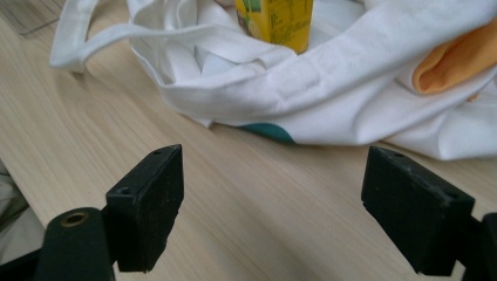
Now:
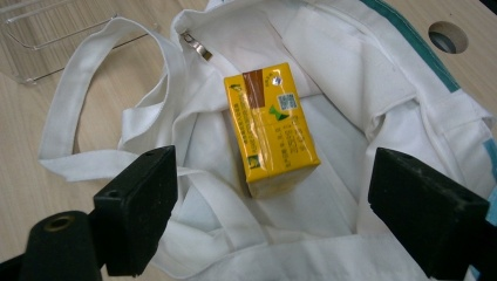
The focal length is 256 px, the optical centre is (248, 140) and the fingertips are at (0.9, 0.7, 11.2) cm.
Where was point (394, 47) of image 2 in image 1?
out of view
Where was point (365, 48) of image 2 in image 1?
out of view
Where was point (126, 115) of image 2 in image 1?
out of view
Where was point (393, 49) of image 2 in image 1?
out of view
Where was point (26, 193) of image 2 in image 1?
[40, 113]
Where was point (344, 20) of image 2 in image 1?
out of view
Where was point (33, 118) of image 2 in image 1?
[39, 59]
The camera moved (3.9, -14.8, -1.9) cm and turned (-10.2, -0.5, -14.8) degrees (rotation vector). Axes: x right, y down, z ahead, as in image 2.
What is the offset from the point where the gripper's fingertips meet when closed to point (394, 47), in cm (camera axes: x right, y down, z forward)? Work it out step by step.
In image 1: out of view, so can't triangulate
Estimated depth ≈ 22.5 cm
Right of the camera ≈ 13.0 cm
Down from the camera ≈ -8.3 cm
Offset = (right, down, depth) - fingertips = (13.0, -8.3, 22.5) - (0.9, 0.7, 11.2) = (12.1, -9.0, 11.3) cm
Would closing now pinch that exact spot? no
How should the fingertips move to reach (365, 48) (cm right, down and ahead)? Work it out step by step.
In image 1: out of view, so can't triangulate
Estimated depth ≈ 23.5 cm
Right of the camera = (x - centre x) * depth / focal length = (365 - 248) * 23.5 / 256 = 10.7 cm
Down from the camera = (y - centre y) * depth / focal length = (48 - 140) * 23.5 / 256 = -8.4 cm
Offset = (right, down, depth) - fingertips = (10.7, -8.4, 23.5) - (0.9, 0.7, 11.2) = (9.8, -9.1, 12.3) cm
Would closing now pinch that exact spot? no
